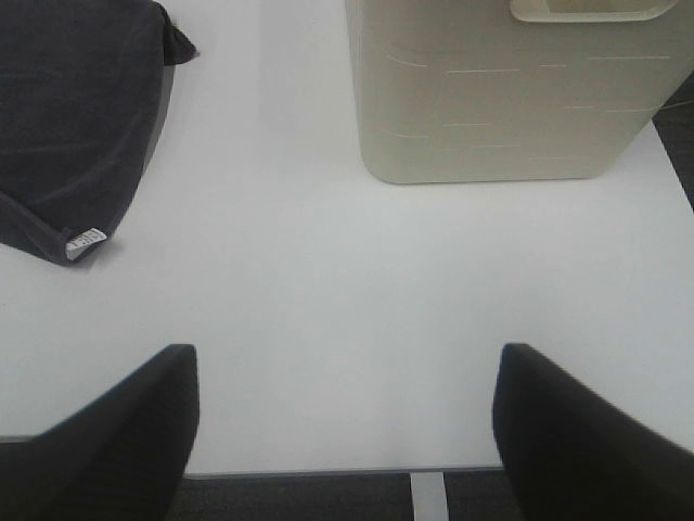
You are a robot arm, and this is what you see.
**Question:** Tell me which of point (229, 91) and point (130, 361) is more distant from the lens.
**Answer:** The farther one is point (229, 91).

**Question:** Tell me which of the beige bin at (488, 98) and point (185, 97) is more distant from the lens.
**Answer:** The farther one is point (185, 97).

**Question:** Tell me which of point (529, 17) and point (8, 104) is more distant from the lens.
**Answer:** The farther one is point (8, 104).

**Question:** How much distance separates the camera from point (137, 78)?
**Answer:** I'd say 19.2 inches.

**Question:** How far is point (415, 229) from where the picture was taken?
**Answer:** Its depth is about 16.9 inches.

**Question:** How far would I have to move to get from point (8, 104) to the beige bin at (488, 98) in a straight line?
**Answer:** It comes to 15.7 inches.

